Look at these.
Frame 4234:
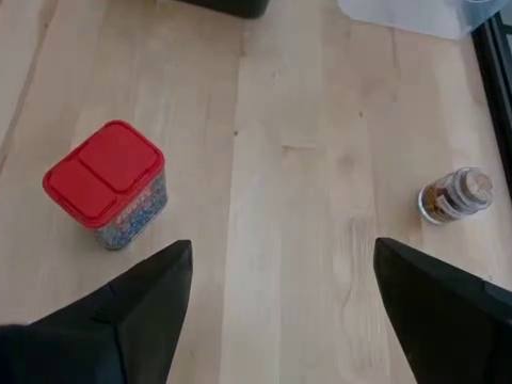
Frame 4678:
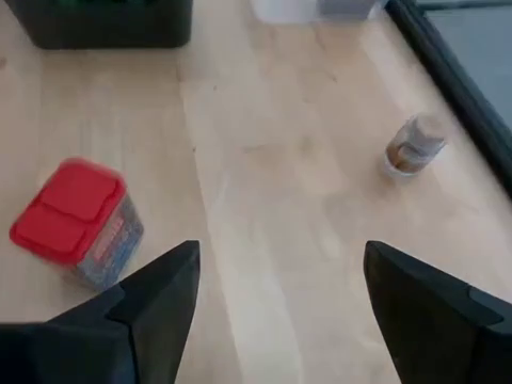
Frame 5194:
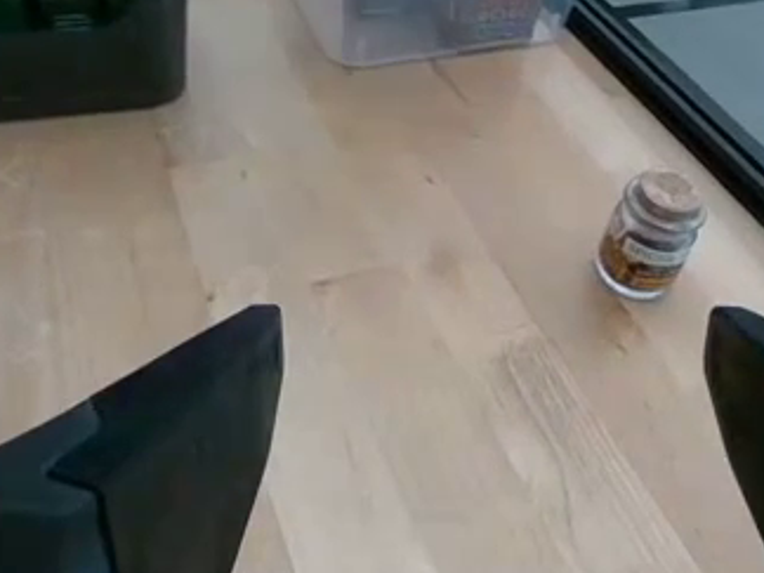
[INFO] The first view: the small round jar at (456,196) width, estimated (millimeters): 40
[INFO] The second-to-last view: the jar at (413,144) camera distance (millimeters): 309
